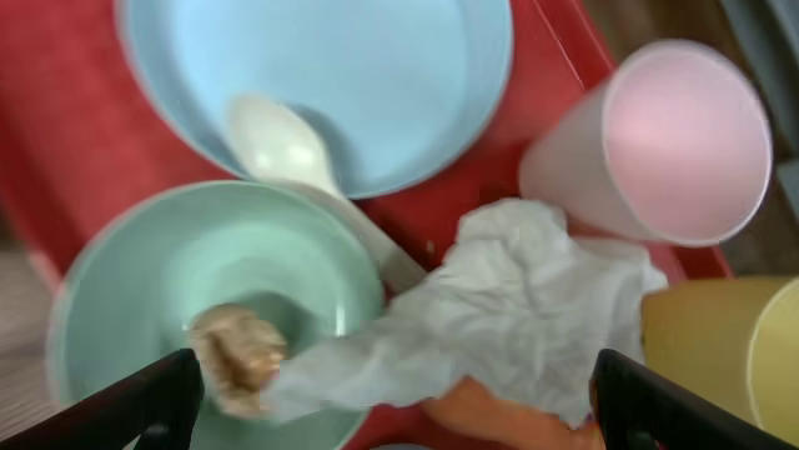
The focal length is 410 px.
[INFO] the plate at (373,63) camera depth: 21.8 cm
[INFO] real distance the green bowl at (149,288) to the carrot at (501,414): 16.6 cm
